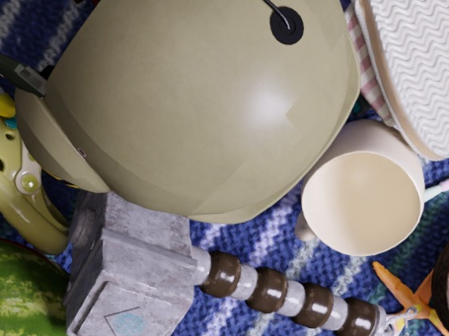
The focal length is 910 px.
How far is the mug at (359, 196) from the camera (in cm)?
77.3
